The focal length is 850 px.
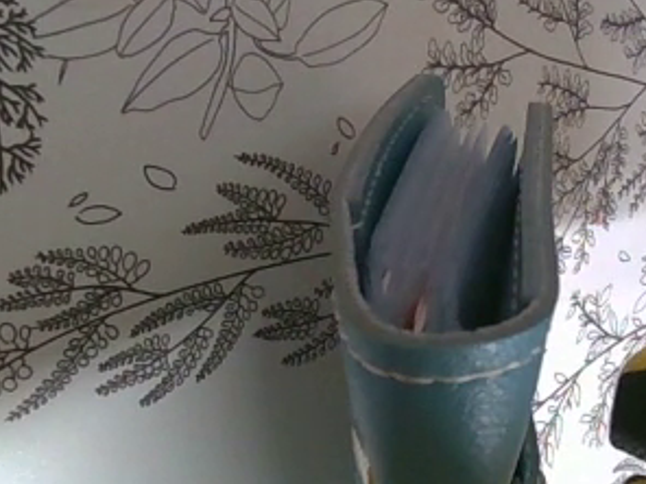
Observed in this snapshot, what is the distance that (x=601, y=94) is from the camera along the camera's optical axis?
188mm

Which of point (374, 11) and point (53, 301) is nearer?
point (53, 301)

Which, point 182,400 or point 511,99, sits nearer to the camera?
point 182,400

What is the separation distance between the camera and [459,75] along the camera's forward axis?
0.158 meters

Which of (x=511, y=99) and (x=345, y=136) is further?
(x=511, y=99)

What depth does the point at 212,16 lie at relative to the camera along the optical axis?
4.86 inches

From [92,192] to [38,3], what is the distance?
0.025 metres

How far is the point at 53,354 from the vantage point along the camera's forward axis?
11.7 cm

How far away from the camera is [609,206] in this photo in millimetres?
198

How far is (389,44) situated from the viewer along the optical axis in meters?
0.145

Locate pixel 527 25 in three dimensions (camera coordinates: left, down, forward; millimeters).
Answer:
(-41, -43, 168)

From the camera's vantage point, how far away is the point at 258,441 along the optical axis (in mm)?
142

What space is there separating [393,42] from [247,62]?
0.098 feet

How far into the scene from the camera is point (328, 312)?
0.147 m

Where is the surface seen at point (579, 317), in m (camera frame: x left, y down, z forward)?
(-0.062, 0.018, 0.199)

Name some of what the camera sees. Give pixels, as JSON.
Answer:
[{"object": "card holder", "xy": [444, 341]}]

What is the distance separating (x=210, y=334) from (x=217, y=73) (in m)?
0.039

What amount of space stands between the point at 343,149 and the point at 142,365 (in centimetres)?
4.8
